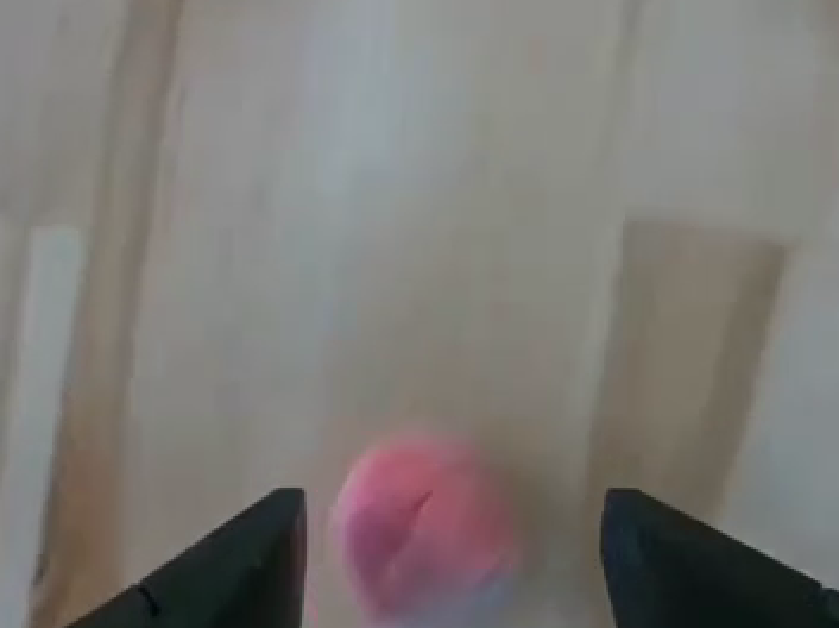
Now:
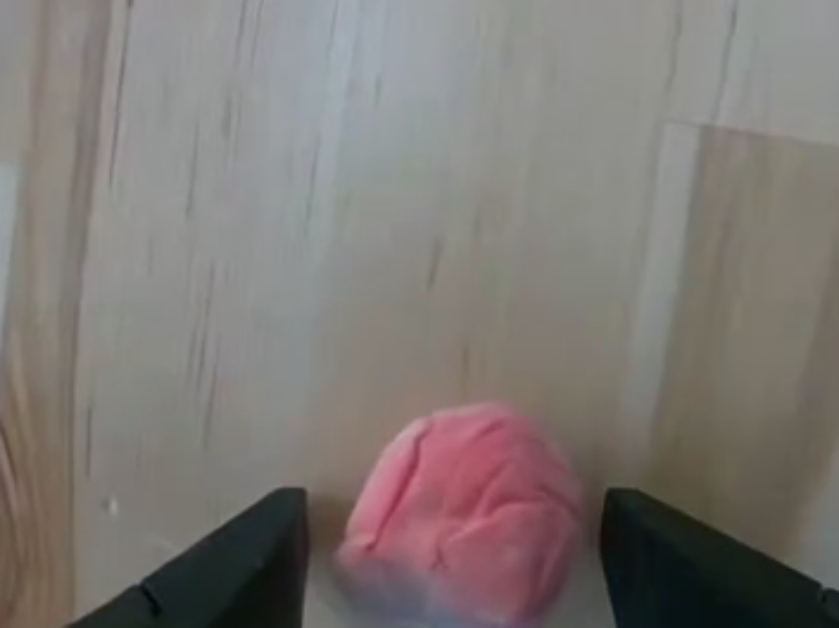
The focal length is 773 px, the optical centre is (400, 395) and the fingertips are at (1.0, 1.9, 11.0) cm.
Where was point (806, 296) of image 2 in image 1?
[709, 348]
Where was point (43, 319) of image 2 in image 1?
[102, 353]
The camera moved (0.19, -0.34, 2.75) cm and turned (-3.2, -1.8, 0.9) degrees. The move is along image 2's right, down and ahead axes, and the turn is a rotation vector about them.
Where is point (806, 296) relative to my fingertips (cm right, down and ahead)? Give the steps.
In image 1: (709, 348)
Lens distortion: small
With the camera's turn undone = (709, 348) rotated by (3.2, 1.8, -0.9) degrees = (738, 298)
Shift in x = 738 - 806 = -68 px
Pixels from centre = 738 - 400 = 338 px
Depth = (focal length * move right - pixels from centre * move ahead) / shift = (773 * 0.19 - 338 * 2.75) / (-68) = (146.87 - 929.5) / (-68) = -782.63 / (-68) = 11.5 cm
Right of the camera = (x - centre x) * depth / focal length = (806 - 400) * 11.5 / 773 = 6.0 cm
Down from the camera = (y - centre y) * depth / focal length = (296 - 395) * 11.5 / 773 = -1.5 cm
From the fingertips = (right, down, depth) - fingertips = (6.0, -1.5, 11.5) - (1.0, 1.9, 11.0) = (5.0, -3.4, 0.5) cm
If I closed now, would that point be between the fingertips? no
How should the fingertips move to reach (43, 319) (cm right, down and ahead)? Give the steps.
In image 1: (102, 353)
Lens distortion: small
With the camera's turn undone = (102, 353) rotated by (3.2, 1.8, -0.9) degrees = (127, 315)
Shift in x = 127 - 43 = 84 px
Pixels from centre = 127 - 400 = -273 px
Depth = (focal length * move right - pixels from centre * move ahead) / shift = (773 * 0.19 - (-273) * 2.75) / 84 = (146.87 - (-750.75)) / 84 = 897.62 / 84 = 10.7 cm
Right of the camera = (x - centre x) * depth / focal length = (43 - 400) * 10.7 / 773 = -4.9 cm
Down from the camera = (y - centre y) * depth / focal length = (319 - 395) * 10.7 / 773 = -1.1 cm
From the fingertips = (right, down, depth) - fingertips = (-4.9, -1.1, 10.7) - (1.0, 1.9, 11.0) = (-5.9, -3.0, -0.3) cm
If I closed now, would that point be between the fingertips? no
